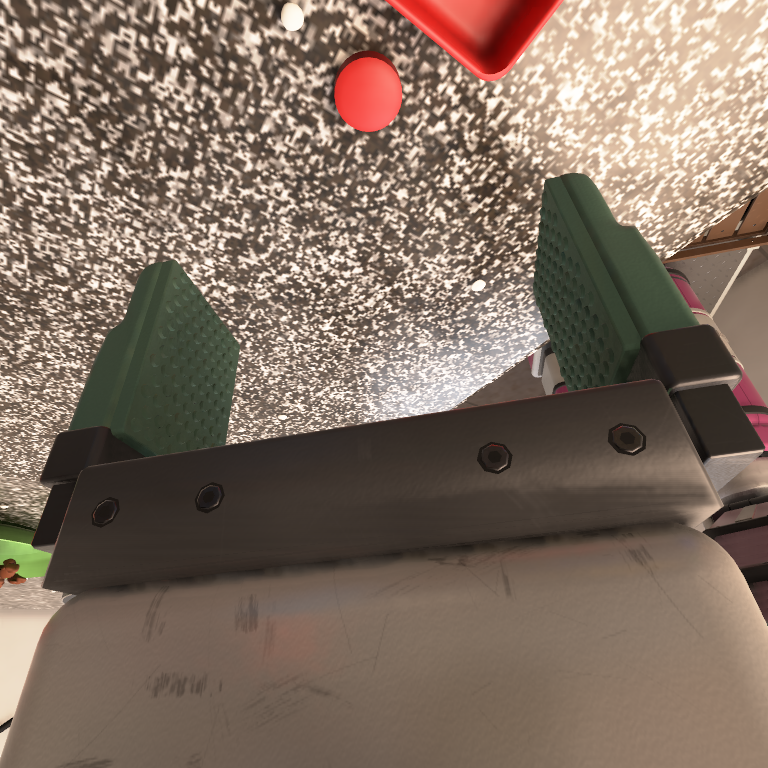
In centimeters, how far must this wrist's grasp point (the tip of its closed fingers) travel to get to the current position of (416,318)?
22.7

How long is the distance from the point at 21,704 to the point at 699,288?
157.0 cm

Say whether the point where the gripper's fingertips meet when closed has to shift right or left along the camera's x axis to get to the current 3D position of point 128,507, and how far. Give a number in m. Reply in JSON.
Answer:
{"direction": "left", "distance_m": 0.035}

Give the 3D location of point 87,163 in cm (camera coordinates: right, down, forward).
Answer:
(-15.6, -11.6, 23.7)

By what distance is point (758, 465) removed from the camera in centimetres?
89.0

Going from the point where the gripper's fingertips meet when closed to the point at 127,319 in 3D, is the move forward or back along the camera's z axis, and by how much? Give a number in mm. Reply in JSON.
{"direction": "back", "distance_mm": 20}

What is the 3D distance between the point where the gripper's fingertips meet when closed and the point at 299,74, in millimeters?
144

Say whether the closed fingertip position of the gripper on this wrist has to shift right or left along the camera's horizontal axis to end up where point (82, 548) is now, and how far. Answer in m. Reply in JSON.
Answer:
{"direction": "left", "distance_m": 0.041}

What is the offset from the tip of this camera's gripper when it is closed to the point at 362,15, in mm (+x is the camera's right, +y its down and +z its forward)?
(-4, -127, 65)

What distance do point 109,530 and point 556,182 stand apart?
0.371 ft

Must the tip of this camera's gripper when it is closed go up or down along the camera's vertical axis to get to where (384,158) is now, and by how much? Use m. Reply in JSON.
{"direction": "up", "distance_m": 0.092}

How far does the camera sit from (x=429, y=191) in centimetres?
26.2

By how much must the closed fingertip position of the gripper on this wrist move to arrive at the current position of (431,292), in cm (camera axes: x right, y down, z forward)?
(4.0, -3.6, 20.2)

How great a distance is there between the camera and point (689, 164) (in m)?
0.26

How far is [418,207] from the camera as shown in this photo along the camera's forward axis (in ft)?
0.89

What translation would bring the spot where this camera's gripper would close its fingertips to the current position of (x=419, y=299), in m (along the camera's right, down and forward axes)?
(0.031, -0.032, 0.207)

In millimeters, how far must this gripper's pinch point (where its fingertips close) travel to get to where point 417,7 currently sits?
133

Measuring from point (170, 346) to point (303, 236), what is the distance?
192mm

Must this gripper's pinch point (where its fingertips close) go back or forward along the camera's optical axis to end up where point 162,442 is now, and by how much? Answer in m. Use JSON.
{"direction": "back", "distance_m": 0.028}

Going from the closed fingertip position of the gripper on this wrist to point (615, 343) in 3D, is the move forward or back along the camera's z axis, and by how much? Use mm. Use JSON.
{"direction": "back", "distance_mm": 48}
